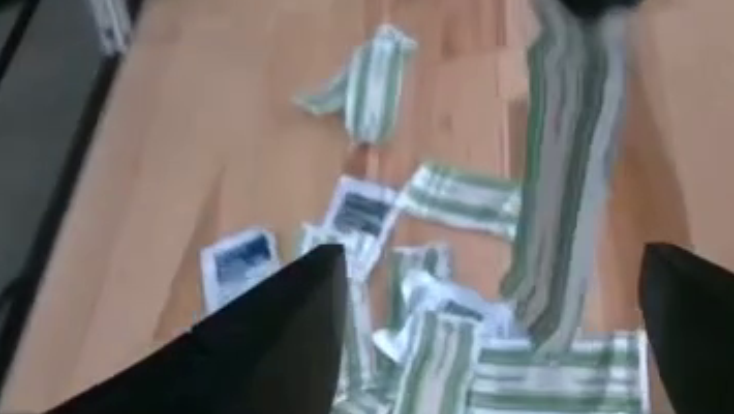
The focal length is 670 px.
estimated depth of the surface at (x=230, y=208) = 44 centimetres.
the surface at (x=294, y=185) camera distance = 43 centimetres.
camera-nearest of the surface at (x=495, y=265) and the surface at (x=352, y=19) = The surface at (x=495, y=265).
